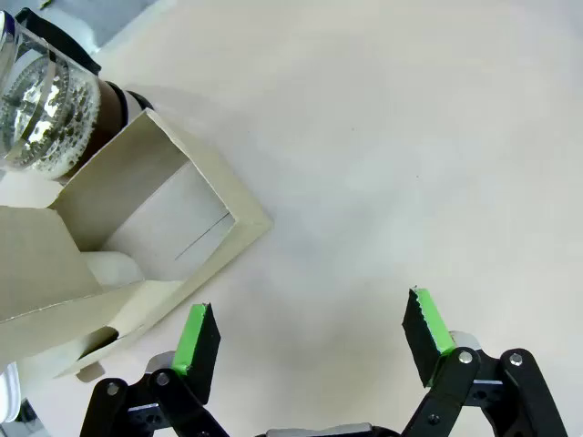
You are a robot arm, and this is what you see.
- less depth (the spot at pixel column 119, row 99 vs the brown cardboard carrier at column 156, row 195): spot at pixel column 119, row 99
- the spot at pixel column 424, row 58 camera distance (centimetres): 23
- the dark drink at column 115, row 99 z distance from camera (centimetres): 21
